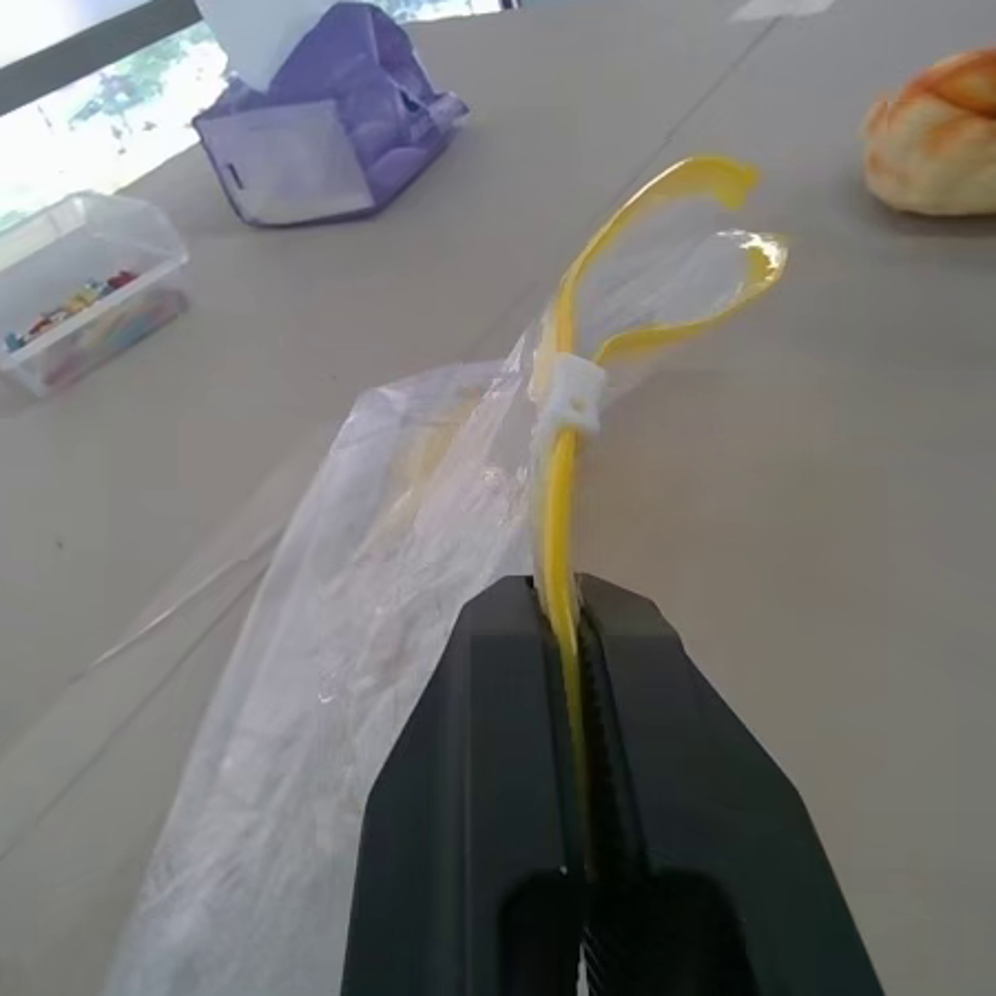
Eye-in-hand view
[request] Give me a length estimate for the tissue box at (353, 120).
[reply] Somewhere around 125 millimetres.
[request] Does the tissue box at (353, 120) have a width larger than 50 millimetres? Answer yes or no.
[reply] yes
